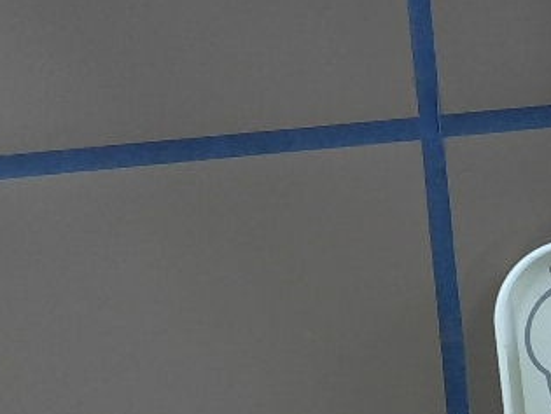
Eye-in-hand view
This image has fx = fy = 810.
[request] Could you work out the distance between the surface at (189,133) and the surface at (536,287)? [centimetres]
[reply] 16.3
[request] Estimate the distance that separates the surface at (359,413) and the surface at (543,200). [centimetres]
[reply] 12.3
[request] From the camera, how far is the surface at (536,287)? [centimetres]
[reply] 34.3
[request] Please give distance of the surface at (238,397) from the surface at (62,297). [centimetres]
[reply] 8.6
